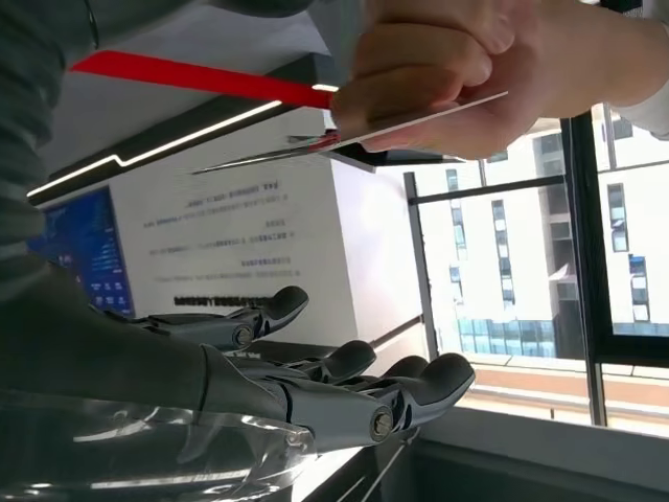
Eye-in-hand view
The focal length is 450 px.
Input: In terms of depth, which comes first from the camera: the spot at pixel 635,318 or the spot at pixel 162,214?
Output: The spot at pixel 635,318.
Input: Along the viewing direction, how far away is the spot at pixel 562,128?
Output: 3.16 meters.
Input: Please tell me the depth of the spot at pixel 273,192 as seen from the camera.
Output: 3.56 meters.
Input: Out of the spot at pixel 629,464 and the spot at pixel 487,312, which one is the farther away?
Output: The spot at pixel 487,312.
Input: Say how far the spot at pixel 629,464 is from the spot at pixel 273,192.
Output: 3.06 meters.
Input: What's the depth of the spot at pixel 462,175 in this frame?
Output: 3.88 meters.
